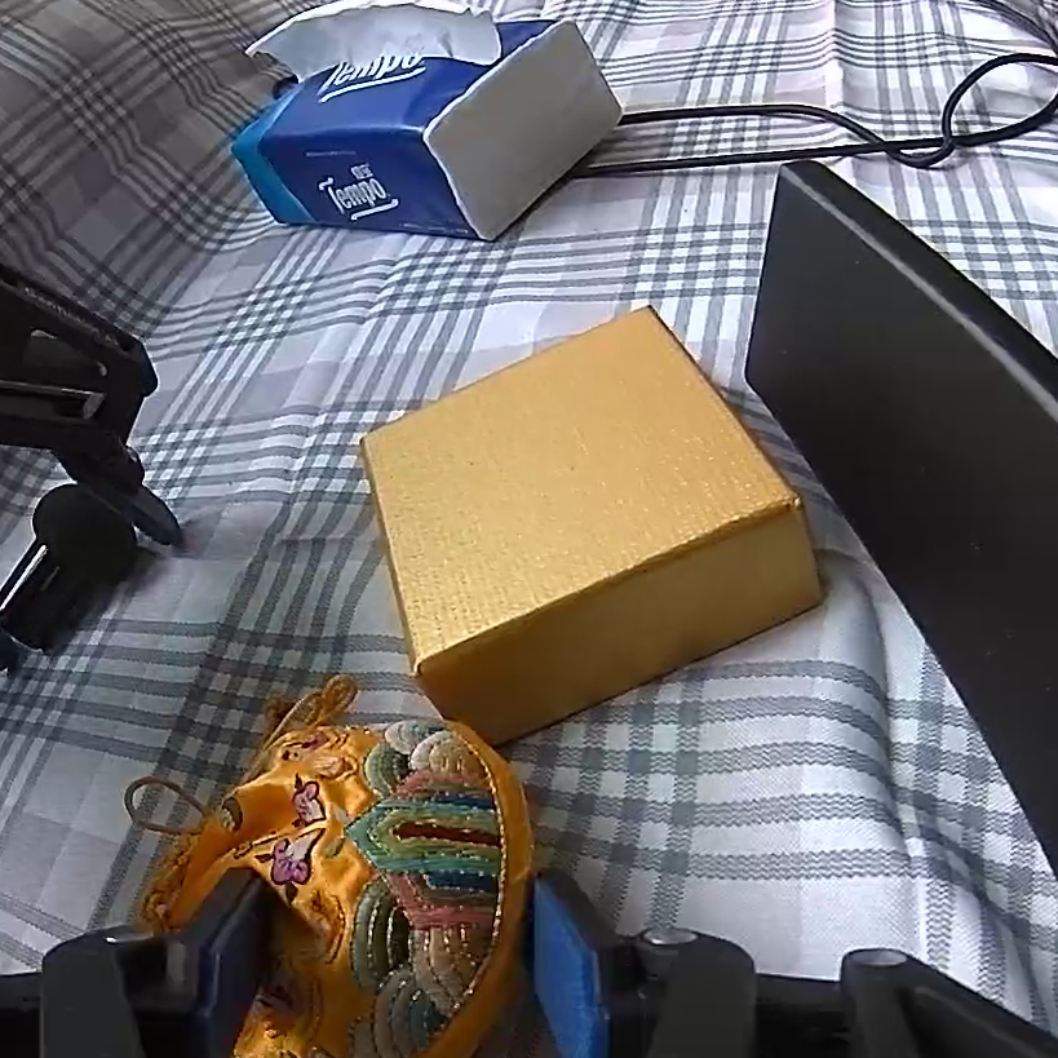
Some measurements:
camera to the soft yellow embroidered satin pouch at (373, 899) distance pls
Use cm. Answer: Its depth is about 13 centimetres.
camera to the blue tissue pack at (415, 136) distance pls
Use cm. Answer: Its depth is about 32 centimetres.
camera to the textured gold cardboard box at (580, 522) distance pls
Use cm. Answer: Its depth is about 19 centimetres.
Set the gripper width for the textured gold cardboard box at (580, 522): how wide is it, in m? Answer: Around 0.08 metres, I'd say.
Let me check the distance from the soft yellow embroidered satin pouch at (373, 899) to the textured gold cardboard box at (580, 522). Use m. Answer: Straight line: 0.10 metres.
